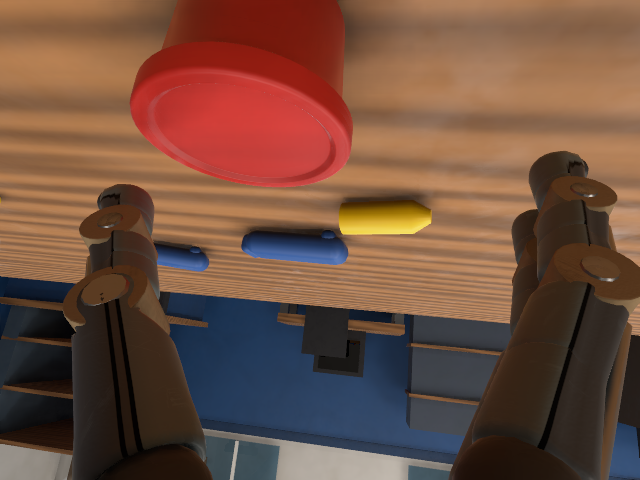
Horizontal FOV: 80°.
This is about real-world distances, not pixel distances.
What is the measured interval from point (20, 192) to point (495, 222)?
1.456 feet

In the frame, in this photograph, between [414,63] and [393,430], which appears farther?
[393,430]

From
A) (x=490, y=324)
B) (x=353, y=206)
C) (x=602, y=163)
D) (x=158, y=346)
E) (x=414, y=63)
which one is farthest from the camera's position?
(x=490, y=324)

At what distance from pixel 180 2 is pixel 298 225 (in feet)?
0.889

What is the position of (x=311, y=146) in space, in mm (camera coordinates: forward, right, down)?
(129, -3, -32)

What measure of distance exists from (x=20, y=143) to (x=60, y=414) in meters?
4.441

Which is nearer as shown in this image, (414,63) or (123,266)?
(123,266)

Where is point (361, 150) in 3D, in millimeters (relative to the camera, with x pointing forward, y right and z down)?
(225, 25, -53)

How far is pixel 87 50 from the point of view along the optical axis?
0.166 metres

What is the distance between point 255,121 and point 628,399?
14.500 ft

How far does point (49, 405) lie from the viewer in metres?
3.512

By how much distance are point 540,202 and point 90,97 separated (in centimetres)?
21.6

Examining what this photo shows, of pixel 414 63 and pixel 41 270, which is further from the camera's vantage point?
pixel 41 270

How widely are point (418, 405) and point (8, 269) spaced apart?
332.1 centimetres

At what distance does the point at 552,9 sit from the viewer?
0.408ft

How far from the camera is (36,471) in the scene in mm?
3897

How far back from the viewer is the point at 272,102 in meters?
0.108

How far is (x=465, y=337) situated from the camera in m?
3.587

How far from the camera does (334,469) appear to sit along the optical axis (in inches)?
151.58

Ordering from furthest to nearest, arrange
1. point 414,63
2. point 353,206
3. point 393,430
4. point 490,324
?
1. point 393,430
2. point 490,324
3. point 353,206
4. point 414,63

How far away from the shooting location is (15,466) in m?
3.654

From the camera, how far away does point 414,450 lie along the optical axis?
380.2cm

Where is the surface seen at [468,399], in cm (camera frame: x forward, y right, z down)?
(343.8, 134.6, 144.6)
